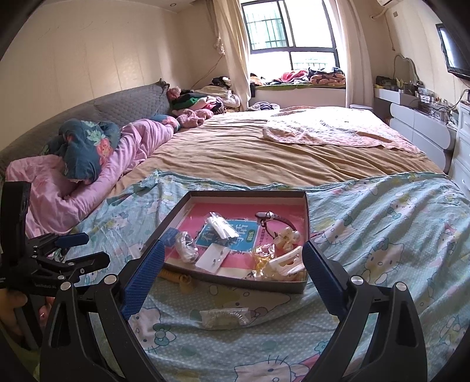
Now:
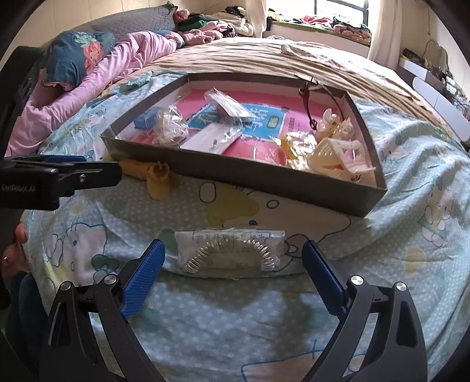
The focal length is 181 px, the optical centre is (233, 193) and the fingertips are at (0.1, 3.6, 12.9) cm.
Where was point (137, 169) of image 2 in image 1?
[172, 277]
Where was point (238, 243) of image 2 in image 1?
[228, 314]
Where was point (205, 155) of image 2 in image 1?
[210, 274]
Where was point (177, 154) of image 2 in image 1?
[195, 273]
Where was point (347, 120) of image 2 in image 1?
[296, 229]
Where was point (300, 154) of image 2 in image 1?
[261, 265]
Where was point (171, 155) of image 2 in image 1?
[191, 272]
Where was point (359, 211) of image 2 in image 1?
[296, 291]
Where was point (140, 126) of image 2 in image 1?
[165, 243]
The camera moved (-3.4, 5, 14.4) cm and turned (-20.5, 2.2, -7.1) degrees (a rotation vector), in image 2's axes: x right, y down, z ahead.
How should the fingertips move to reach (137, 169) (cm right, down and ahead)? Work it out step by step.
In image 1: (172, 277)
Lens distortion: too large to triangulate
Depth ≈ 16.2 cm
Right of the camera ≈ -9.7 cm
Down from the camera ≈ -2.4 cm
Offset = (right, down, depth) − fingertips = (-9.7, -2.4, 16.2) − (0.1, 3.6, 12.9) = (-9.8, -6.0, 3.3) cm
Would the fingertips close on that exact spot? no
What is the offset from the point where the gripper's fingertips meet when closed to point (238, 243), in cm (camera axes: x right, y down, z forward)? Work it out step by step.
In image 1: (228, 314)
Lens distortion: too large to triangulate
Depth ≈ 10.4 cm
Right of the camera = (x − centre x) × depth / focal length = (238 − 233) × 10.4 / 181 = 0.3 cm
Down from the camera = (y − centre y) × depth / focal length = (243 − 193) × 10.4 / 181 = 2.9 cm
Offset = (right, down, depth) − fingertips = (0.3, 2.9, 10.4) − (0.1, 3.6, 12.9) = (0.2, -0.7, -2.5) cm
Would the fingertips close on that exact spot? maybe
